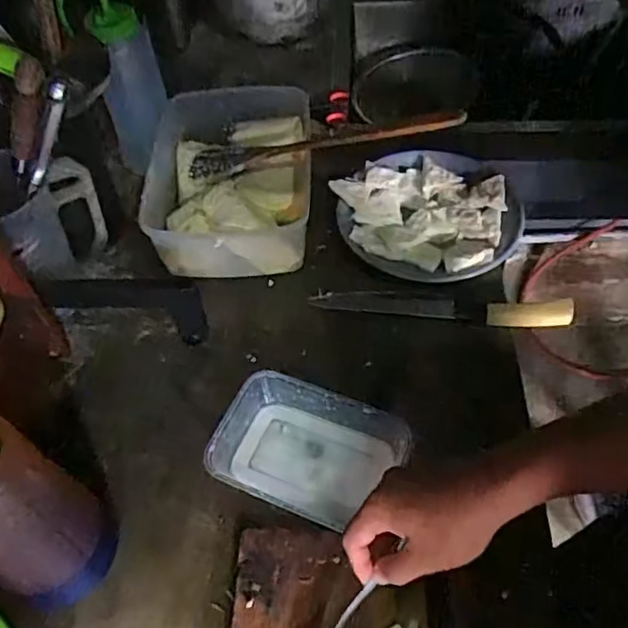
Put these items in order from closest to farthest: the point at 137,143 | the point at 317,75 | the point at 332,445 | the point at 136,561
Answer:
the point at 136,561, the point at 332,445, the point at 137,143, the point at 317,75

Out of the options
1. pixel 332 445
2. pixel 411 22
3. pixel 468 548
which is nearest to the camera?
pixel 468 548

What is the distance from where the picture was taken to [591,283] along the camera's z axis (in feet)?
5.703

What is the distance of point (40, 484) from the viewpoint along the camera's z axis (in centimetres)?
44.6

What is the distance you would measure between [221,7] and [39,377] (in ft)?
2.174

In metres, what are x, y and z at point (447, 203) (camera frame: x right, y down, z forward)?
(0.168, -0.138, 0.778)

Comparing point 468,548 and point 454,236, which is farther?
point 454,236

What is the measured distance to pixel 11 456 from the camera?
426 mm

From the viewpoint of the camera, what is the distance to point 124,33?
2.399ft

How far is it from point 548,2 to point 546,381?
847 mm

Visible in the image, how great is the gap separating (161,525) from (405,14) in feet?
3.395

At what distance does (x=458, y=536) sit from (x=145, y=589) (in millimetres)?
279

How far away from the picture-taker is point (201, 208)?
718 mm

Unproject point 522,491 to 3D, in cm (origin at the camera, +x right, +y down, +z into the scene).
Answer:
(13.4, 11.4, 39.9)

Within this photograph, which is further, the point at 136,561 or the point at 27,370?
the point at 27,370

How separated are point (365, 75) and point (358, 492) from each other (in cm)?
84.7

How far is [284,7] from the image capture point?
1.003 metres

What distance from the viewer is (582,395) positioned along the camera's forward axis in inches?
59.52

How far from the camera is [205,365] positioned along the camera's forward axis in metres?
0.681

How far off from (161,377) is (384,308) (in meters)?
0.256

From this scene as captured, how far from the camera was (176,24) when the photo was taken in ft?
3.337

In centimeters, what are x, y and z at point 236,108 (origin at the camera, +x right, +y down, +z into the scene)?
(-10.4, -27.5, 83.0)

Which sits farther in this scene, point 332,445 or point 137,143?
point 137,143
